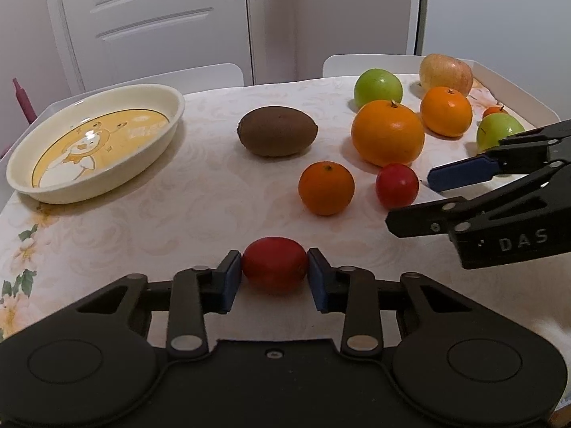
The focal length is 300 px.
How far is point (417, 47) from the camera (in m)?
0.444
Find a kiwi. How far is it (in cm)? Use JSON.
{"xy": [271, 129], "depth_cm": 22.8}
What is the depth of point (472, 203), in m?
0.114
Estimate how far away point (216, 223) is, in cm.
19.5
